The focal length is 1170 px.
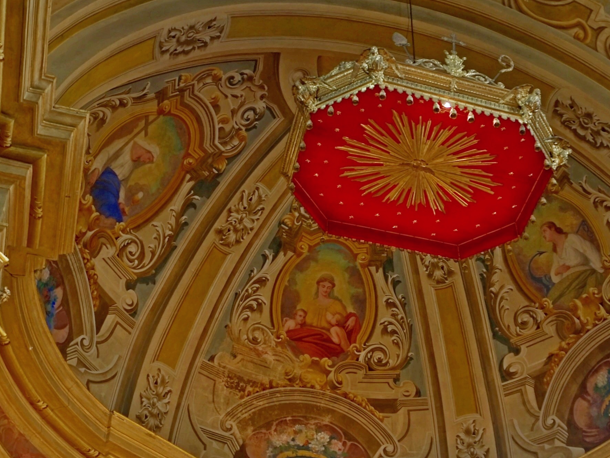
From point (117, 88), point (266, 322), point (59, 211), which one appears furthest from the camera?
point (266, 322)

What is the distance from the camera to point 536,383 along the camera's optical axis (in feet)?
38.3

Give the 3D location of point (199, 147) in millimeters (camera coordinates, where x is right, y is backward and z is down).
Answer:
(-1016, -11529, -785)

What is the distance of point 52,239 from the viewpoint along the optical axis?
833 centimetres

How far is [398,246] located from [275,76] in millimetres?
2407

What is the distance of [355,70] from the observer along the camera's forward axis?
8.60 m

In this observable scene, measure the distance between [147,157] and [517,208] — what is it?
3.58m

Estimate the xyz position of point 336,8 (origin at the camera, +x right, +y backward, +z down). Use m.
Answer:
(0.29, -10.77, -2.00)

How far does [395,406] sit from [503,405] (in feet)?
3.77

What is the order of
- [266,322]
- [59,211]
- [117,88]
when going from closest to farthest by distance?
[59,211], [117,88], [266,322]

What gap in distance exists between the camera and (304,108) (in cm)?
894

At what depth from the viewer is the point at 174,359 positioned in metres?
11.5

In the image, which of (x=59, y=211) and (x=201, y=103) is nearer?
(x=59, y=211)

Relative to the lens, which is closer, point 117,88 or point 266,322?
point 117,88

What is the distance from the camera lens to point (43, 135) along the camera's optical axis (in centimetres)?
779

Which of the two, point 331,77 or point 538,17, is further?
point 538,17

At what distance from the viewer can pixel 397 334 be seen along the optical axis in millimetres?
12341

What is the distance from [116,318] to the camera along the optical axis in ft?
36.5

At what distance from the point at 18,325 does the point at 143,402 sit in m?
2.18

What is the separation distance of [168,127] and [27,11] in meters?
3.87

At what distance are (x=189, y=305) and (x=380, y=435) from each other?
7.69 feet

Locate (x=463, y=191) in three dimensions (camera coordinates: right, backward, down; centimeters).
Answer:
(131, -957, -31)

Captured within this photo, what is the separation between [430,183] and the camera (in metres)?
9.55
